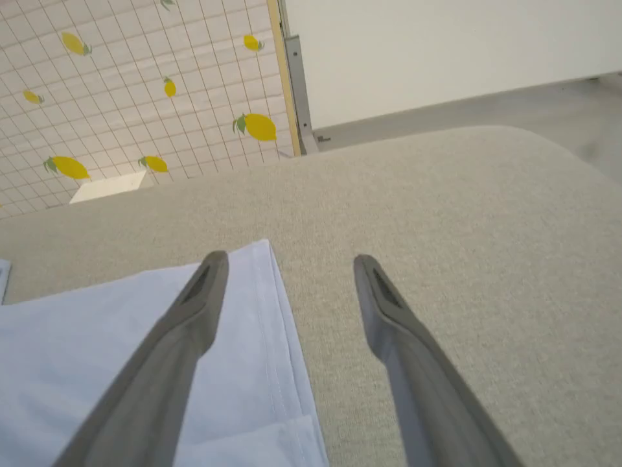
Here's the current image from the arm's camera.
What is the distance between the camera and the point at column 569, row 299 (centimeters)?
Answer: 25.0 centimeters
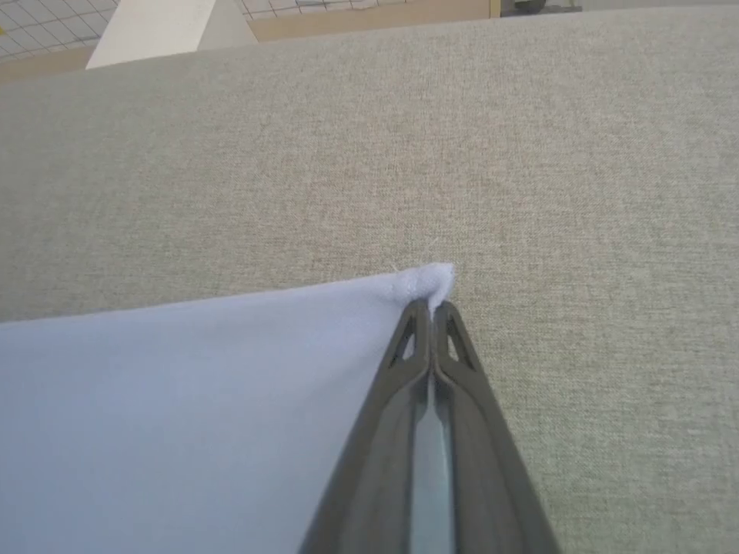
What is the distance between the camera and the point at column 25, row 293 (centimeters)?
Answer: 19.9 centimeters
